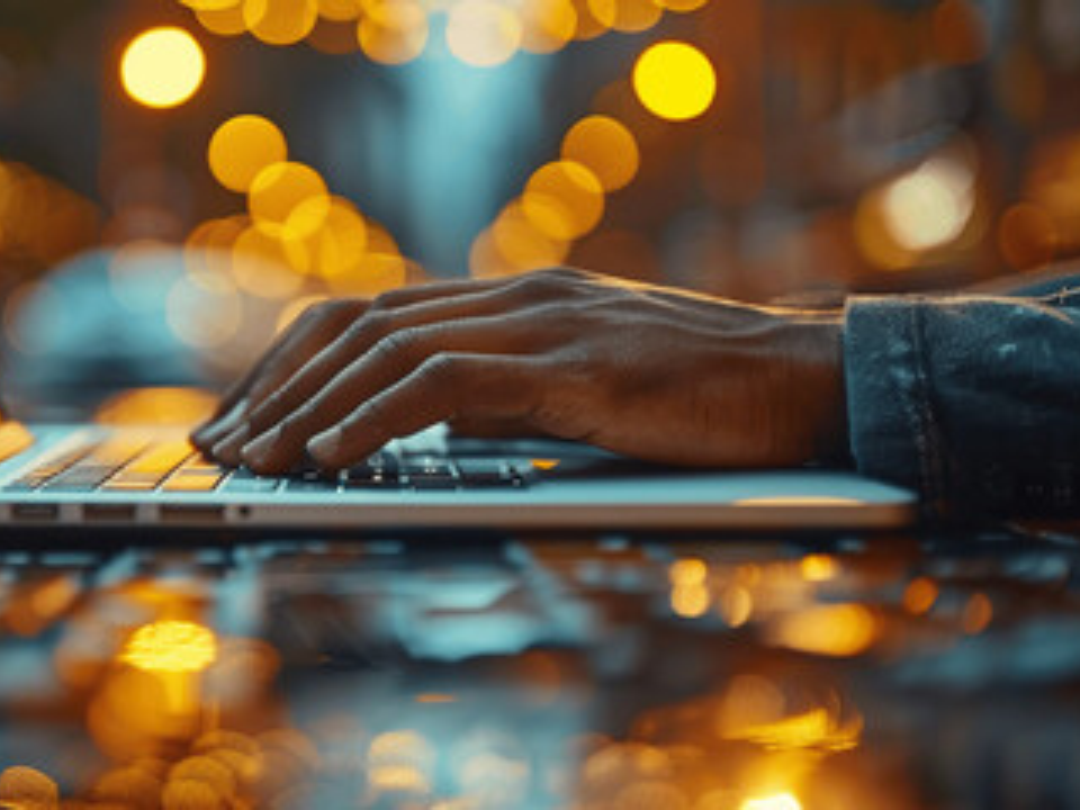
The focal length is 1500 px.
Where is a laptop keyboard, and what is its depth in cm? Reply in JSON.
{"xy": [210, 477], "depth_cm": 31.4}
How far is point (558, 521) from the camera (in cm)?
26.6
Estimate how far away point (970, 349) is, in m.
0.30
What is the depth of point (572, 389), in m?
0.33
